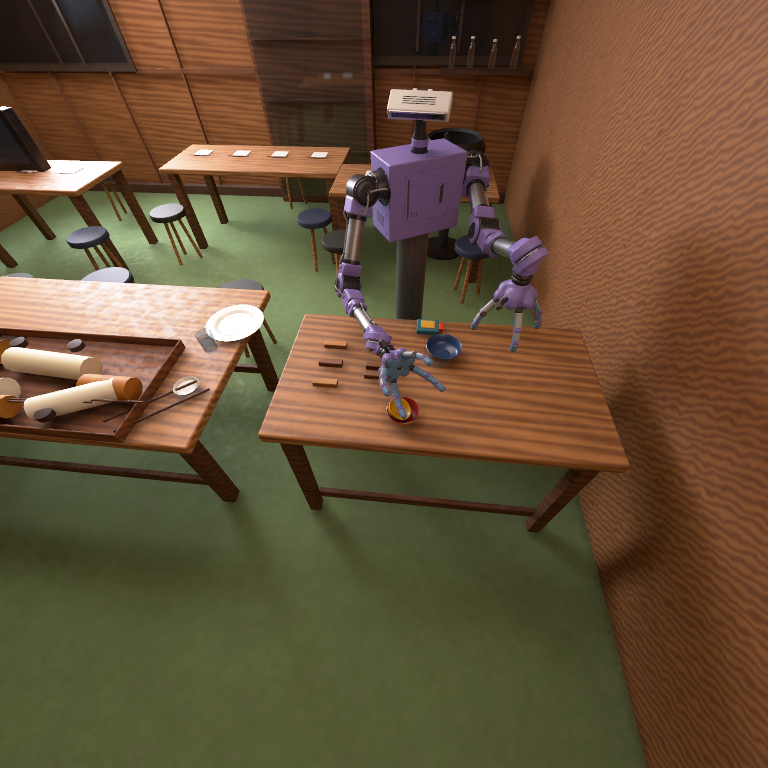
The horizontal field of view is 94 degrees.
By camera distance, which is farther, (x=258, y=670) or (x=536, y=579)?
(x=536, y=579)

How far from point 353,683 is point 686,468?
4.957 feet

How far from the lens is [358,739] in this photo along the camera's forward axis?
4.409 ft

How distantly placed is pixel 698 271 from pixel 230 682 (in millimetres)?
2370

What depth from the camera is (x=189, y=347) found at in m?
1.669

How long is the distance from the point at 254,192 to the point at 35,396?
3994 mm

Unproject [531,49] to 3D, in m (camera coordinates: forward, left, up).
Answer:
(3.293, -1.375, 3.119)

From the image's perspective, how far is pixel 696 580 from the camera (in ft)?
3.717

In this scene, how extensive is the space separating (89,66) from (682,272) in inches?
220.43

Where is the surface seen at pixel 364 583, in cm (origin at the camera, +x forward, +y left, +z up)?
(168.1, 9.3, -94.9)

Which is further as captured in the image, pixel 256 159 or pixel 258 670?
pixel 256 159

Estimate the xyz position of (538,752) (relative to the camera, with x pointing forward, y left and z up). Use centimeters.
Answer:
(131.5, -57.5, -137.2)

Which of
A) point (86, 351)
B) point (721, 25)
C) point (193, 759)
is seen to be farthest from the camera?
point (86, 351)

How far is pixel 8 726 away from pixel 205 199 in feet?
15.932

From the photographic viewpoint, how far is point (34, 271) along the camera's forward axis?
3457mm

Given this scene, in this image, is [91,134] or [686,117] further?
[91,134]

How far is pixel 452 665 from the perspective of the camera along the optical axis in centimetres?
148.1

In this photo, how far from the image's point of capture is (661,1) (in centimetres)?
152.6

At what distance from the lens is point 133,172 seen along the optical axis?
178.70 inches

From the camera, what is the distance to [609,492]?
5.408 feet

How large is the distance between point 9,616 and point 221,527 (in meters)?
0.944

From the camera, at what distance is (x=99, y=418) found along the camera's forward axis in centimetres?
140.4

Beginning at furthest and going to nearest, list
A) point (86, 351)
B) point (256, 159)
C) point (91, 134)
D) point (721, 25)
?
point (91, 134) → point (256, 159) → point (86, 351) → point (721, 25)
